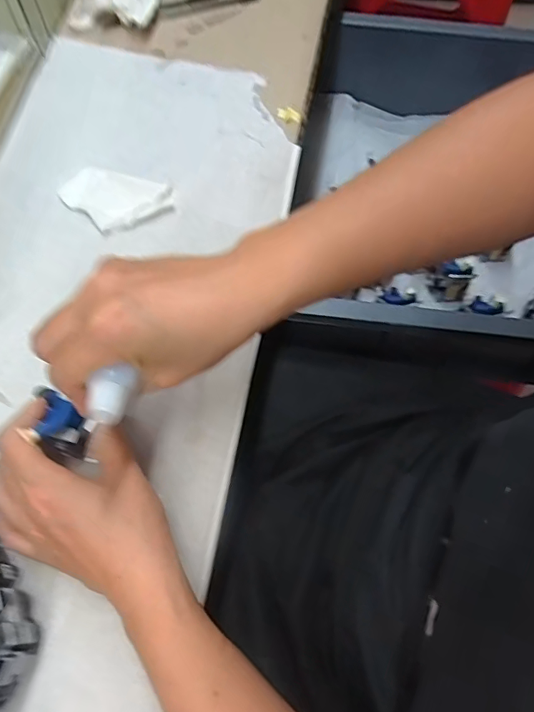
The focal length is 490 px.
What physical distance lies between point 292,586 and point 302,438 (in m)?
0.12

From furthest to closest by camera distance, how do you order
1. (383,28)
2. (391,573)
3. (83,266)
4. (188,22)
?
(383,28) > (188,22) > (83,266) > (391,573)

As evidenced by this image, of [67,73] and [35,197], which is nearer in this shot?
[35,197]

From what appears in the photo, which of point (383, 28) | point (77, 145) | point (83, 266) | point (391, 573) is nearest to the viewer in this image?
point (391, 573)

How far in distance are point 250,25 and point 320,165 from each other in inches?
9.63

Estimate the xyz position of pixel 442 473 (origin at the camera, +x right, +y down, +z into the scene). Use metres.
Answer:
(0.103, 0.072, 0.286)

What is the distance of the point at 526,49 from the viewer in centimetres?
67.5

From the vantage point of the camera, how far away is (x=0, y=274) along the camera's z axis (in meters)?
0.35

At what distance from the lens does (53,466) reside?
242mm

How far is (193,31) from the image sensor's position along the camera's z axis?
18.19 inches

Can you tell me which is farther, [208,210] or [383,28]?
[383,28]

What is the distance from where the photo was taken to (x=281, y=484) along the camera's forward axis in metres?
0.40

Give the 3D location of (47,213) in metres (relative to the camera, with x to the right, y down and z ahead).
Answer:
(-0.162, -0.100, 0.376)

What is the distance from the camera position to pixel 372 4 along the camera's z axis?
3.919 feet

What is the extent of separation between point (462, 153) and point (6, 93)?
0.34 m

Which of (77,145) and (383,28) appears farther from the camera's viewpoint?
(383,28)

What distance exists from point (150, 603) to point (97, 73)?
1.366 feet

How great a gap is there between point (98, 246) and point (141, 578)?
24.0cm

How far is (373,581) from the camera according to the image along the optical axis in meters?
0.30

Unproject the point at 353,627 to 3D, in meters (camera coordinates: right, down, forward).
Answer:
(0.055, 0.174, 0.292)

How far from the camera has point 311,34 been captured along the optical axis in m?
0.47

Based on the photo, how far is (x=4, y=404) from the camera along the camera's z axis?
31.4 centimetres

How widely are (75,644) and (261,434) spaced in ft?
0.75
